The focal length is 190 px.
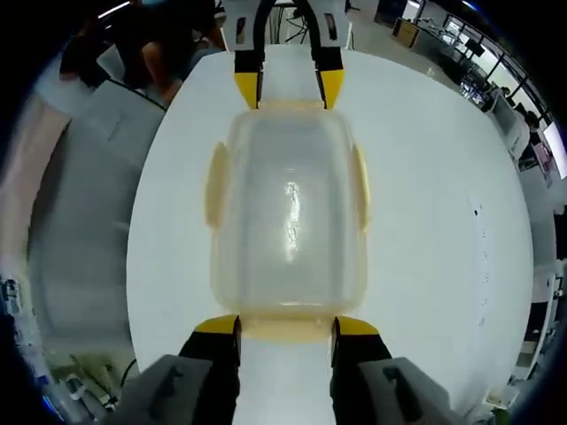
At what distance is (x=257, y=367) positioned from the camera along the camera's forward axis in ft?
0.556

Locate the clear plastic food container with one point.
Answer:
[288,220]

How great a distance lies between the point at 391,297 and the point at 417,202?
0.136m

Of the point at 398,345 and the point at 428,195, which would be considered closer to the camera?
the point at 398,345

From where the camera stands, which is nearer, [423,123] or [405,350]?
[405,350]

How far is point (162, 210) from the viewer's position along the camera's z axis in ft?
0.702

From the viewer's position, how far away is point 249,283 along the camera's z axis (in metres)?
0.161

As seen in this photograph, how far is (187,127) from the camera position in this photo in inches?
9.75

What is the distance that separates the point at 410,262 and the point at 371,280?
0.062 metres

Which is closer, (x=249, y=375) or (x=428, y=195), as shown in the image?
(x=249, y=375)

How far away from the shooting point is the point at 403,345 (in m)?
0.169

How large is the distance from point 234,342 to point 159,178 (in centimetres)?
25.5

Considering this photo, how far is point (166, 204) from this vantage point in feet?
0.708

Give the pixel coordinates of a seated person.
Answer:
(151,53)

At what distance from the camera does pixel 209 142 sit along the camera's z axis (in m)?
0.238

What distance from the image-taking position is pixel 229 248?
0.173 meters

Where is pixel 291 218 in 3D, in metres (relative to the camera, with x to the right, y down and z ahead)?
(0.007, -0.009, 0.180)

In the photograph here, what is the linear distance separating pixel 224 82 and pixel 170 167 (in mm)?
214

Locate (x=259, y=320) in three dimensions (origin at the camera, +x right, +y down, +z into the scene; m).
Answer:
(-0.016, 0.060, 0.110)
